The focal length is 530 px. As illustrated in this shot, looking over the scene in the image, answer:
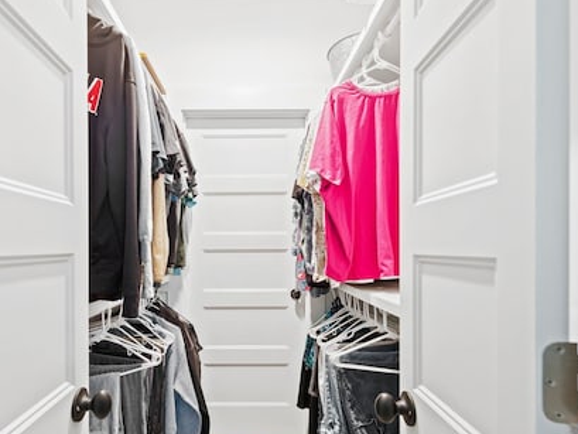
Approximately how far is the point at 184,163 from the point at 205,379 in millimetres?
1498

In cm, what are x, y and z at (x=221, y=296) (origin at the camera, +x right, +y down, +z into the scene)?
(-43, 50, 329)

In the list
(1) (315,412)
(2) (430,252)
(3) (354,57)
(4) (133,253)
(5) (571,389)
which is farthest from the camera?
(1) (315,412)

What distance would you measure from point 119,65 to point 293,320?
2.19 metres

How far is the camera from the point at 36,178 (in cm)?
83

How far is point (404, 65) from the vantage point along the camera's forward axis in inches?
46.0

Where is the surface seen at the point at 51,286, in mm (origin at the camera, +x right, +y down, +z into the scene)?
(-417, 121, 892)

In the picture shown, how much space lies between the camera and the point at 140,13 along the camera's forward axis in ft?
10.6

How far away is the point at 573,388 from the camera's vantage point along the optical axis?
0.58 metres

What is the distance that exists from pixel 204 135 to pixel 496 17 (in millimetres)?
2724

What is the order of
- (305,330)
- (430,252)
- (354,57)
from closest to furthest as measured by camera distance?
(430,252) → (354,57) → (305,330)

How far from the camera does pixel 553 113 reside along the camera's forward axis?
2.01 ft

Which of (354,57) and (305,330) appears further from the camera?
(305,330)

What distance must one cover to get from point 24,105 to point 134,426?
112 cm

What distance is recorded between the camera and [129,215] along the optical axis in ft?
4.40

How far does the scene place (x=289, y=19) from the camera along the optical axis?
3324 millimetres

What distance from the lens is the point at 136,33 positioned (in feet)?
10.6

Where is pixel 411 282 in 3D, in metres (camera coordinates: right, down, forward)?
(0.24, 0.13, 1.09)

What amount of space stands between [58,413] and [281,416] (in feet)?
8.29

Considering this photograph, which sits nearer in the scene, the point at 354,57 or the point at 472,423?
the point at 472,423

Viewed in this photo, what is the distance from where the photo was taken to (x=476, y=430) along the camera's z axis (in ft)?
2.54

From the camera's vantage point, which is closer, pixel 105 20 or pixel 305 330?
pixel 105 20

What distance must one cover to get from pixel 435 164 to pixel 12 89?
2.32 feet
